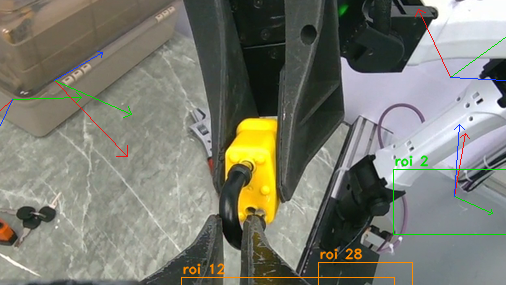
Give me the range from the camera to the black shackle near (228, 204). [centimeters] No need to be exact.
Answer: 14
